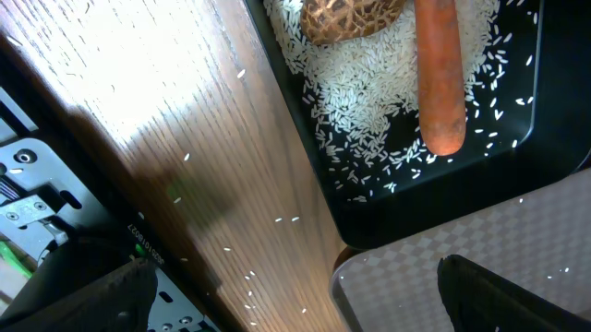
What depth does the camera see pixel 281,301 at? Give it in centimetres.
31.6 centimetres
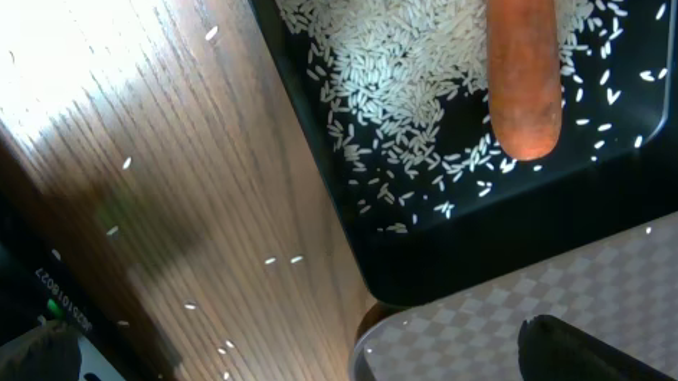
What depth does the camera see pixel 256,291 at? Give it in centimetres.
26.5 centimetres
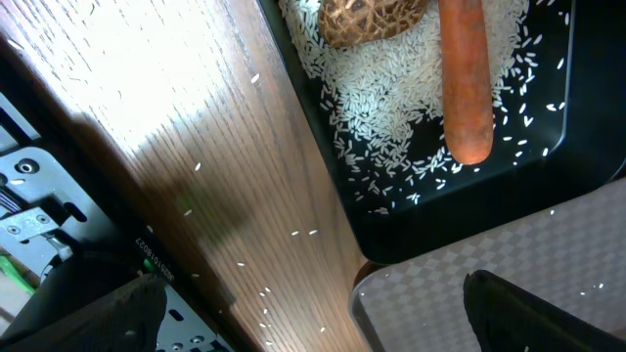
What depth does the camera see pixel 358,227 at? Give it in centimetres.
24.6 centimetres
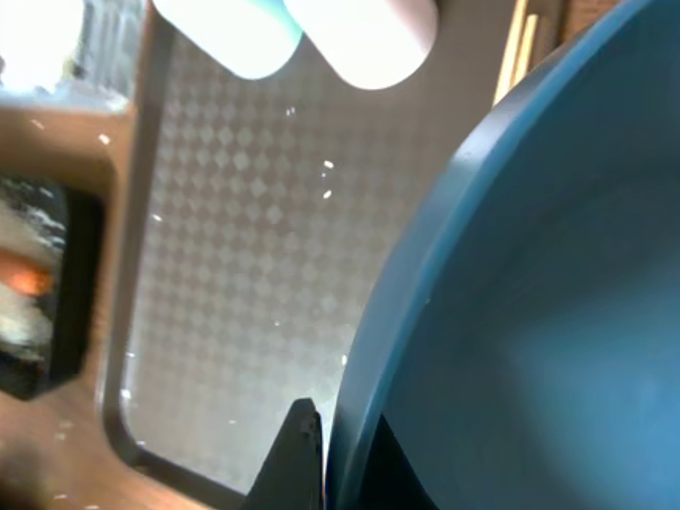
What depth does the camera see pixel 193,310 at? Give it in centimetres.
39.2 centimetres
